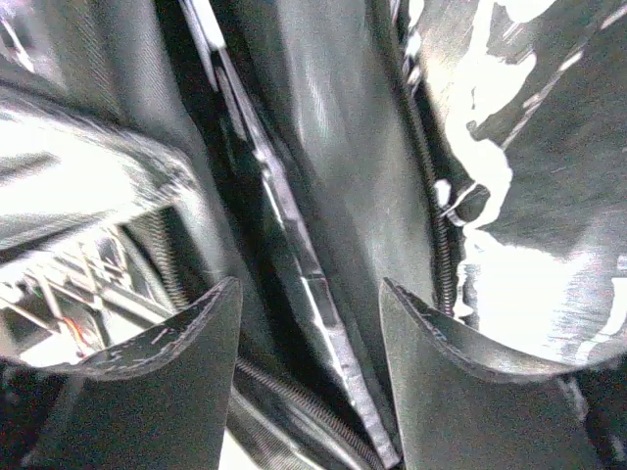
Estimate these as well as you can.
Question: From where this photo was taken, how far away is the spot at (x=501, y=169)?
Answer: 5.6 in or so.

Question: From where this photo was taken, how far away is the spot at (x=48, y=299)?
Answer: 17.9 in or so.

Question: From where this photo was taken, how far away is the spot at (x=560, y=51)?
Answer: 4.7 in or so.

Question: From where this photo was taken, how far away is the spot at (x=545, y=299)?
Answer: 6.1 in or so.

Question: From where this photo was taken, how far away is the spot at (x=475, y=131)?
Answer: 5.6 in or so.

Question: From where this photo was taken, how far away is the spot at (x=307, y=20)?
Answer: 6.0 in or so.

